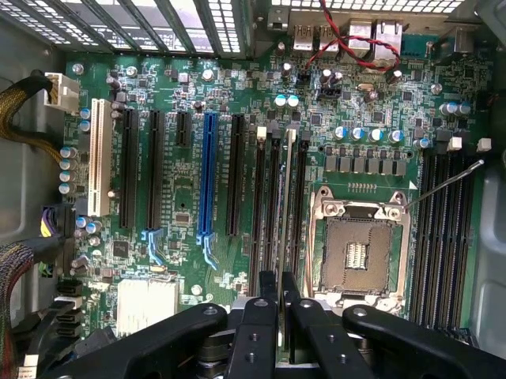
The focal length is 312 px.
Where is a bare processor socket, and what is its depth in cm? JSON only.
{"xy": [359, 253], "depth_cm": 23.7}
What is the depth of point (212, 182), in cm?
23.5
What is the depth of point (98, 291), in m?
0.247
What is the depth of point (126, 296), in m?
0.234
